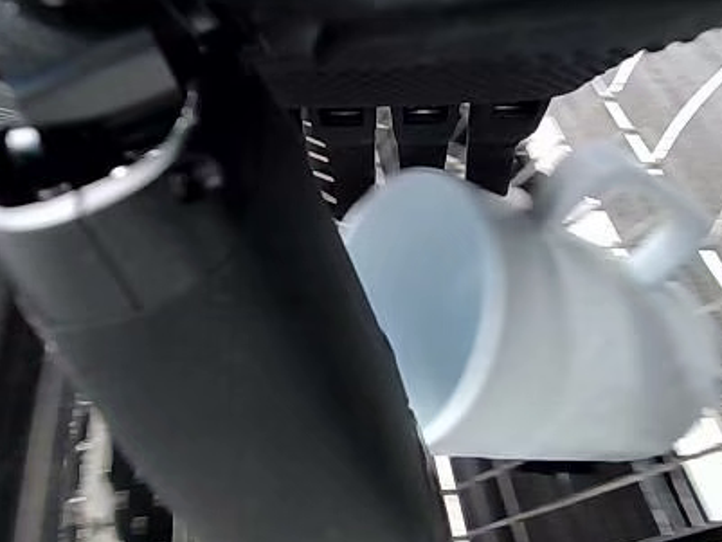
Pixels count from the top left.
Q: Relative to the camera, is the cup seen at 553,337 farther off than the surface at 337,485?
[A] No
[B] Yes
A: B
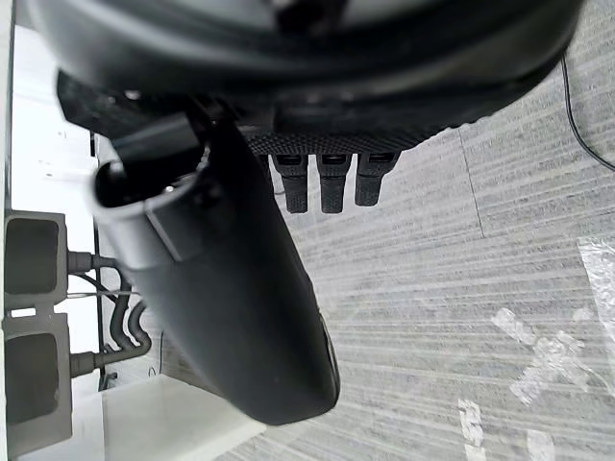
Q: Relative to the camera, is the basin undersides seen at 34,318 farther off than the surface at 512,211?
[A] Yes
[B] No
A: A
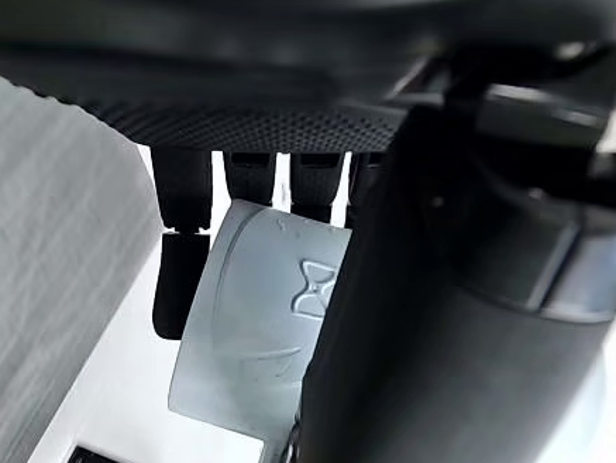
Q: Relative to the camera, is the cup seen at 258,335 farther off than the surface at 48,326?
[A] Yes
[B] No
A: B
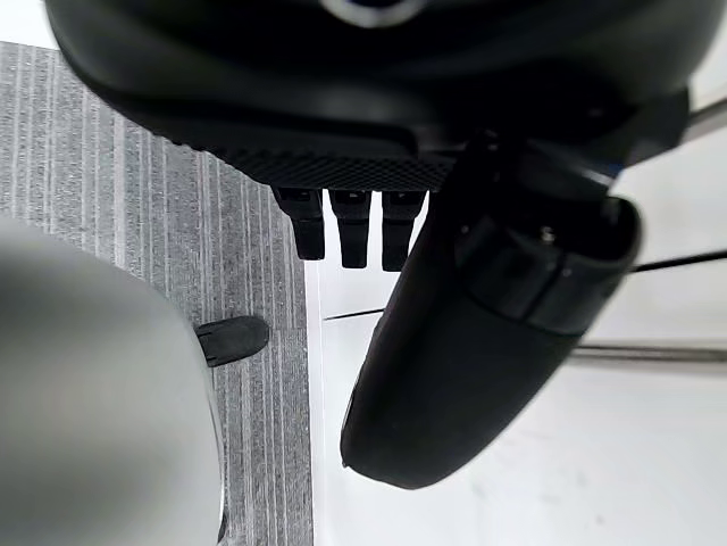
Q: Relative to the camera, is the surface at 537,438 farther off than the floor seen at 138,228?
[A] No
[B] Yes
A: A
